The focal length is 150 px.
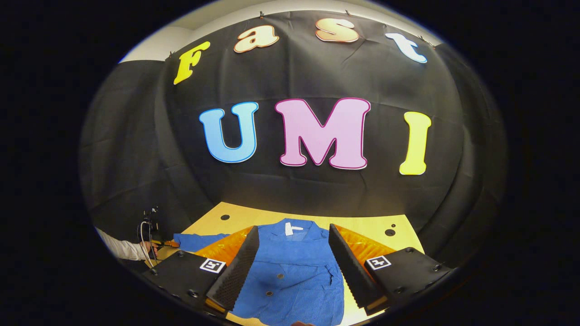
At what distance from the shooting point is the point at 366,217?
26.02 inches

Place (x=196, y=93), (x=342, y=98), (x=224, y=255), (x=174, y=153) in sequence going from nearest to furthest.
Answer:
1. (x=224, y=255)
2. (x=342, y=98)
3. (x=196, y=93)
4. (x=174, y=153)

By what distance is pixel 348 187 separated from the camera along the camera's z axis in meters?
0.61

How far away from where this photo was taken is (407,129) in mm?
436

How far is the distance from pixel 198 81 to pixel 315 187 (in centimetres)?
86.3

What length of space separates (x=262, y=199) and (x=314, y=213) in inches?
11.45

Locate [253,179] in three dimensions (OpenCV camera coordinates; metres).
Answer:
(-0.188, 0.074, 0.713)

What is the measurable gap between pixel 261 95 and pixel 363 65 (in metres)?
0.46

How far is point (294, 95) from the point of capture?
50.8 centimetres

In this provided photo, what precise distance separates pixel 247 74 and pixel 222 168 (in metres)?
0.56

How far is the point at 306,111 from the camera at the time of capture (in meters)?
0.52

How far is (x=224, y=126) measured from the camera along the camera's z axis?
615mm

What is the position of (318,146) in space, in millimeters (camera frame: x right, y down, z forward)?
(111, -89, 565)

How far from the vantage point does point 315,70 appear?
44.6 centimetres

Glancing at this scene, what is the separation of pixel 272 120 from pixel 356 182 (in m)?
0.47

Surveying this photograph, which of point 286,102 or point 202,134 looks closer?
point 286,102

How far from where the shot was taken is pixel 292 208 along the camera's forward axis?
74.1cm

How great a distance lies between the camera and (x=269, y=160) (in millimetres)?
647

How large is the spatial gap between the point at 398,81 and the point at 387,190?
0.56 metres

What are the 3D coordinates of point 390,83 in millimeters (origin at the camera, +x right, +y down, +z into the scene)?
(407, -384, 390)

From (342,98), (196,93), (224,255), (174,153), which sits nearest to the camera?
(224,255)

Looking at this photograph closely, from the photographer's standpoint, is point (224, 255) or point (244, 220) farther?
point (244, 220)

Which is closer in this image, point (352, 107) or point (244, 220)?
point (352, 107)
